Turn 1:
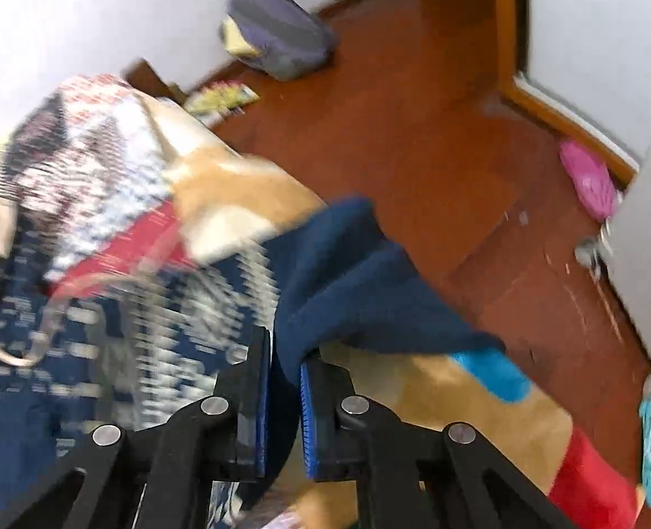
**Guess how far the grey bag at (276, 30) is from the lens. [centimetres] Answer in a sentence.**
The camera is 103.3 cm from the grey bag at (276, 30).

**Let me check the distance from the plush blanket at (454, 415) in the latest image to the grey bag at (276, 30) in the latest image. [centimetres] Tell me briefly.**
About 129.4 cm apart.

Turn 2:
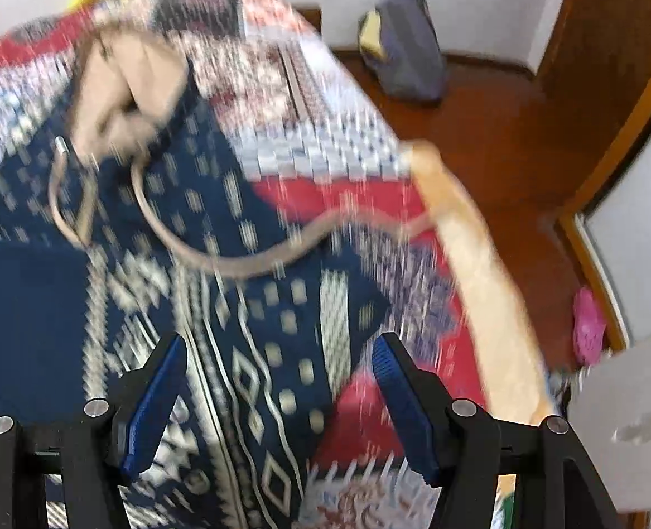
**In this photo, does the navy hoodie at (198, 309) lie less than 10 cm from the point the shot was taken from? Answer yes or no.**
No.

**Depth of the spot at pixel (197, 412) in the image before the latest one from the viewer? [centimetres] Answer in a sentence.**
The spot at pixel (197, 412) in the image before the latest one sits about 7.2 cm away.

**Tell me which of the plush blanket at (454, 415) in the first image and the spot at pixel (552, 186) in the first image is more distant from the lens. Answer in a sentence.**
The spot at pixel (552, 186) in the first image is more distant.

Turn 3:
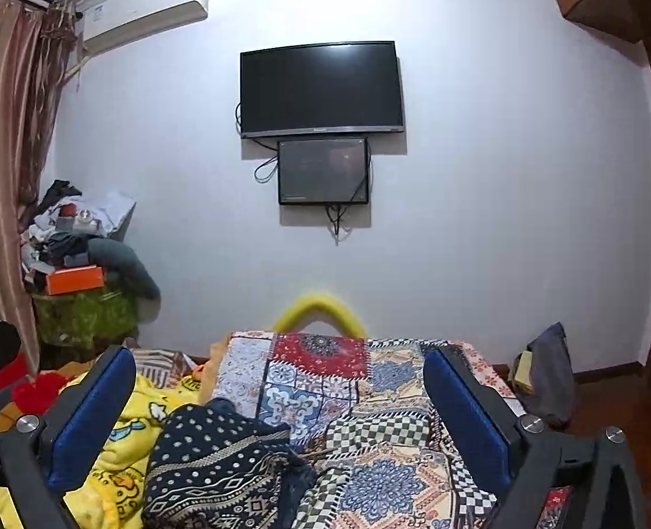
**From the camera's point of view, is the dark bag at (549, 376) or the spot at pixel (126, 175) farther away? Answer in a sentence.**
My answer is the spot at pixel (126, 175).

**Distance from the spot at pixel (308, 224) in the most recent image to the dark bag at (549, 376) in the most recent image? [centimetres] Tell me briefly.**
About 134.6 cm.

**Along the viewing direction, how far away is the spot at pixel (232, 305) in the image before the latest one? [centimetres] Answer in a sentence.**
It's roughly 18.1 cm from the lens.

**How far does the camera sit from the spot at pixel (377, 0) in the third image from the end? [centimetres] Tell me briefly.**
Close to 131.3 cm.

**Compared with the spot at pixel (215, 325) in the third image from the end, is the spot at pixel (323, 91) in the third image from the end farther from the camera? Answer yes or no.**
Yes.

